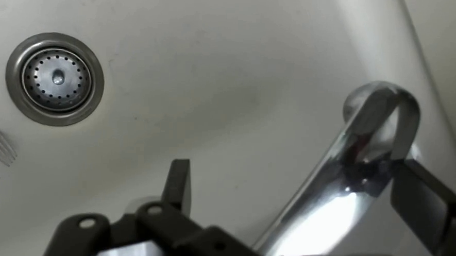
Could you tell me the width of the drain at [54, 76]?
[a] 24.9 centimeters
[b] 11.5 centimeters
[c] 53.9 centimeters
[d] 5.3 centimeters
[b] 11.5 centimeters

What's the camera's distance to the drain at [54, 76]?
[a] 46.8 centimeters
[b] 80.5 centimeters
[a] 46.8 centimeters

